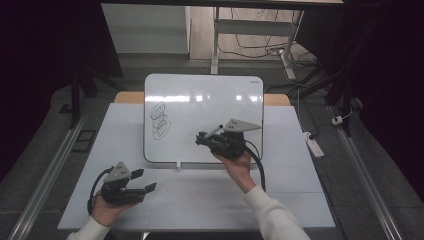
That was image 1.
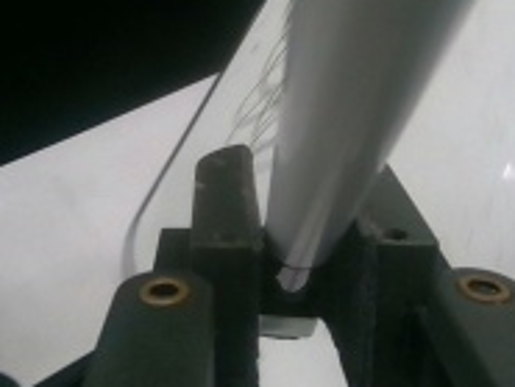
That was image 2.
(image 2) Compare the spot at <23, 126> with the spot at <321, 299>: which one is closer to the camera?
the spot at <321, 299>
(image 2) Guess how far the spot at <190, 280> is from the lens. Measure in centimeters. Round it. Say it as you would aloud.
seven centimetres
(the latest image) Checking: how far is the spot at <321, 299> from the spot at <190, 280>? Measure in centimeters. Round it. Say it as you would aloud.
three centimetres
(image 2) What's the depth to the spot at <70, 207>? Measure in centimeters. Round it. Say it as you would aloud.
forty-two centimetres
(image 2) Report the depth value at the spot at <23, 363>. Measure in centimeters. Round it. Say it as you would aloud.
thirty-one centimetres
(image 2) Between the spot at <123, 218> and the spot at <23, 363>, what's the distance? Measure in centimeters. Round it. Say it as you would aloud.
twelve centimetres
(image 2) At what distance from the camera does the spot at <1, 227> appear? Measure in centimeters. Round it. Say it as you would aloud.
forty-one centimetres
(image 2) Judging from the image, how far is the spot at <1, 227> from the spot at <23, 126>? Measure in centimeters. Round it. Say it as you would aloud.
fourteen centimetres
